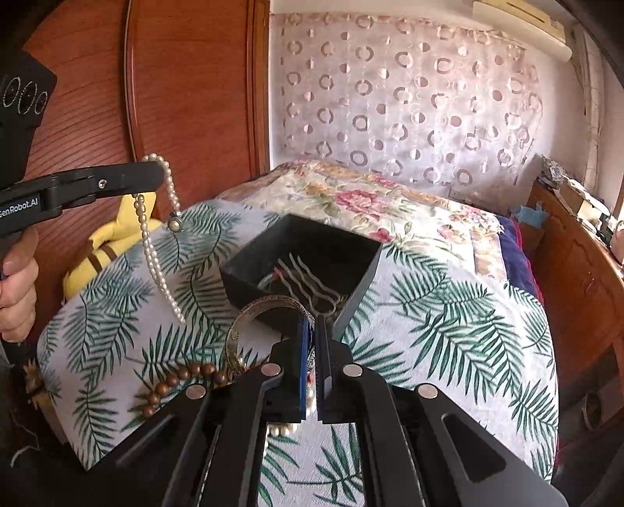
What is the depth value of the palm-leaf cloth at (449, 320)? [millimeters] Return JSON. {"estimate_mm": 244}
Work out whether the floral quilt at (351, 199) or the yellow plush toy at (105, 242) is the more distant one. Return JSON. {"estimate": "floral quilt"}
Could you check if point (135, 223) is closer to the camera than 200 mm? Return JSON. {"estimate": false}
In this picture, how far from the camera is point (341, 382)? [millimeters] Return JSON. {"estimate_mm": 76}
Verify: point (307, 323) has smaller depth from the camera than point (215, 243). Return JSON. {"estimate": true}
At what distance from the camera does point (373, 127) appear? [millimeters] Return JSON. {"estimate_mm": 1725}
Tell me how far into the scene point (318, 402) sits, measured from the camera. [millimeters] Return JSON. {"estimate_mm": 71}
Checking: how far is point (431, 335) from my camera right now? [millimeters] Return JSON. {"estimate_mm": 230}
